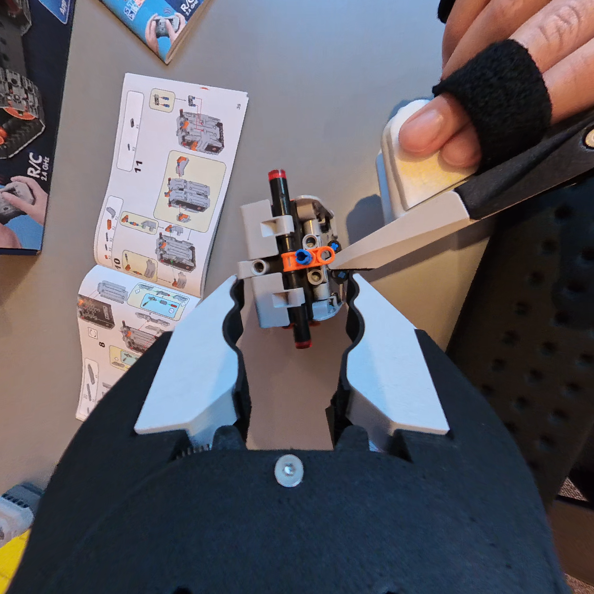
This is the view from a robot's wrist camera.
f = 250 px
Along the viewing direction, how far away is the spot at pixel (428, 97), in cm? The depth is 18.8cm.
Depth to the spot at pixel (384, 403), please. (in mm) Around 67mm.
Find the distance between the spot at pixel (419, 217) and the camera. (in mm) 105mm.
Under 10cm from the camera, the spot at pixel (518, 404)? No.
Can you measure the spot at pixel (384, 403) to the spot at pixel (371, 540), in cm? Approximately 3.0cm.
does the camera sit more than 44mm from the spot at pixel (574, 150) Yes.
